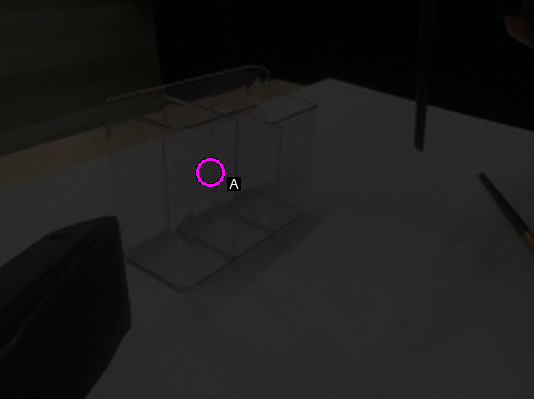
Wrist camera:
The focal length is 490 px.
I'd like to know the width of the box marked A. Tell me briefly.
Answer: The box marked A is approximately 13.0 cm in width.
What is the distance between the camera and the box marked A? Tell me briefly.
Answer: Measured from the camera, the box marked A is 26.3 cm away.
